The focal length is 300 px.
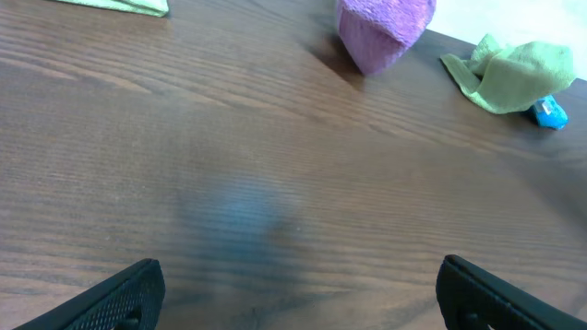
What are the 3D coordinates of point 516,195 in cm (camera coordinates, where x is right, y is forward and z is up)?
(28.5, 37.9, -4.0)

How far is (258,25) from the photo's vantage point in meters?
0.42

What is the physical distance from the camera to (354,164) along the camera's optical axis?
1.042 ft

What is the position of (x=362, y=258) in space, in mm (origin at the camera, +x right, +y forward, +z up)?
(58, 253, -79)

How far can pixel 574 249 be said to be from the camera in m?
0.35

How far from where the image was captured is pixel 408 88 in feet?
1.49

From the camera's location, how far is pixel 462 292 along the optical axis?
0.265 feet

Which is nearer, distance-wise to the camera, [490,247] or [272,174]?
[272,174]

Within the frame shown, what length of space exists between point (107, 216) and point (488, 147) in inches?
18.43

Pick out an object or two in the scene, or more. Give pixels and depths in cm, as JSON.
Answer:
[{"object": "cloth", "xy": [383, 32], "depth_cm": 34.6}]

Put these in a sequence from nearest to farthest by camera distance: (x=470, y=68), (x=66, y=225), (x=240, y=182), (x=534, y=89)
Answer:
(x=66, y=225) → (x=240, y=182) → (x=534, y=89) → (x=470, y=68)

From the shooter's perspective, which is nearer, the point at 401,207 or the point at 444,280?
the point at 444,280

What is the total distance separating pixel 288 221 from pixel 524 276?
253 millimetres

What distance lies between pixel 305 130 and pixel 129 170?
0.17 m

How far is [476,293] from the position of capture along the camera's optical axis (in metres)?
0.07

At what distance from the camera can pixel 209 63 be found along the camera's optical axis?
1.114 feet

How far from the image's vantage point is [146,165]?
24.0 centimetres

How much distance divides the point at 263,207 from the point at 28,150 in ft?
0.58
